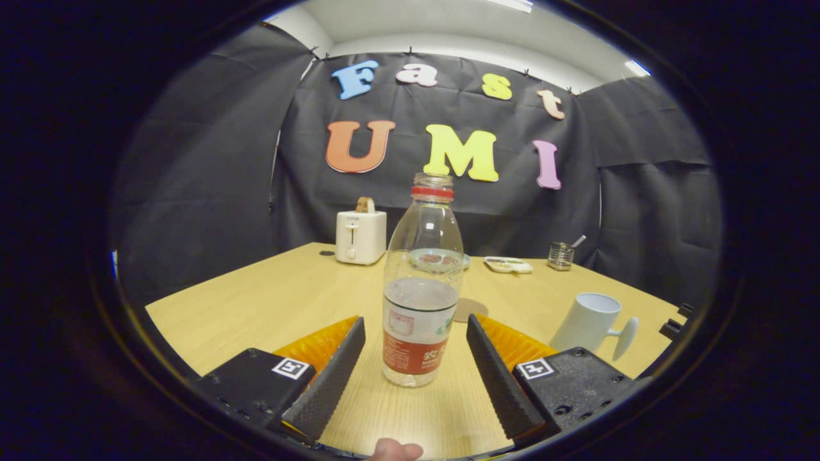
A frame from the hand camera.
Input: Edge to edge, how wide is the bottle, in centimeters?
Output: 5.8 cm.
